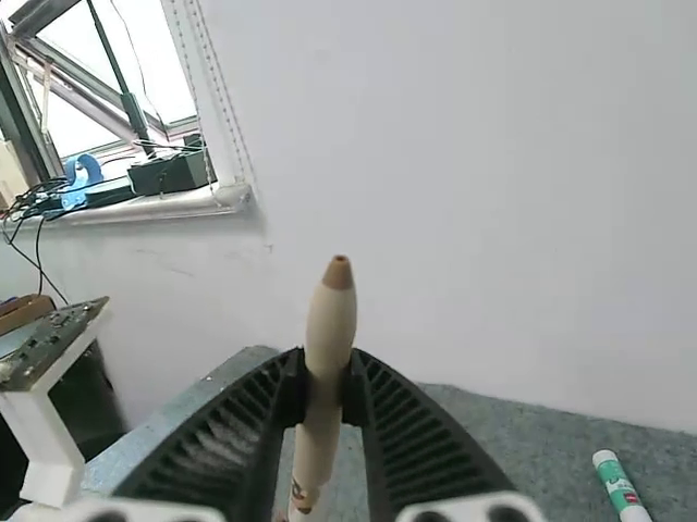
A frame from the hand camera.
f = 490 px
Find the depth of point (26, 81).
Roughly 1224 millimeters.

In this picture, how far from the camera is the glue stick at (615, 481)?
Roughly 443 millimeters.

Along the viewing direction, how far away is point (466, 224)?
Roughly 507 millimeters.

Roughly how much farther back than point (410, 65) is point (455, 333)?
Roughly 104 millimeters.

Point (60, 129): how much farther than point (658, 315)?
Roughly 859 millimeters.

Please tell me the depth of point (431, 164) as seen from the camera.
Roughly 503 millimeters.

How far from point (455, 333) is the glue stick at (615, 481)?
Roughly 213 millimeters.

what is distance between point (410, 65) and point (658, 315)
Roughly 329 millimeters.

